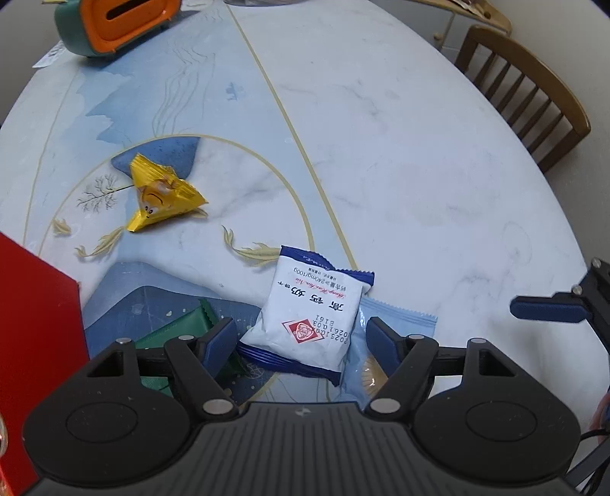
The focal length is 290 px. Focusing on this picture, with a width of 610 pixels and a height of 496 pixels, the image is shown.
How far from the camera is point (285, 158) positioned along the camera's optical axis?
0.225m

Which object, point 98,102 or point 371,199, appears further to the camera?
point 98,102

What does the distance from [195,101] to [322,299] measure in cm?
23.6

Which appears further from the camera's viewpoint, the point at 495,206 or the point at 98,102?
the point at 98,102

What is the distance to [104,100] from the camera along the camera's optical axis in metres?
0.251

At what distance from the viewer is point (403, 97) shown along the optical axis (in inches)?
10.84

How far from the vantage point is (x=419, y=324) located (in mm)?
176

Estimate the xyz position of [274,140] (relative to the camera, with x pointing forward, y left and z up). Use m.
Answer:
(0.232, 0.024, 0.099)

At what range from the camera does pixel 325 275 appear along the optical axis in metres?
0.173

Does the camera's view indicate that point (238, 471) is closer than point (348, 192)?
Yes

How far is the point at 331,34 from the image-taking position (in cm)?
33.1

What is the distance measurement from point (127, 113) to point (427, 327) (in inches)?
13.80

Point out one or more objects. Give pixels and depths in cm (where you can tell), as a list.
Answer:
- green packet (179, 331)
- yellow triangular packet (160, 197): 17.2 cm
- white-and-blue packet (310, 316): 16.1 cm
- counter (400, 126): 25.4 cm

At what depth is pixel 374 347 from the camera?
123 mm

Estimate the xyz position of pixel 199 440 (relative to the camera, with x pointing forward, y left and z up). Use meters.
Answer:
(0.049, 0.022, -0.040)

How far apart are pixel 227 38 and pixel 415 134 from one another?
294 millimetres

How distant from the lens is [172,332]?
0.155 metres

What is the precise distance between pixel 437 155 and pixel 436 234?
0.296 ft
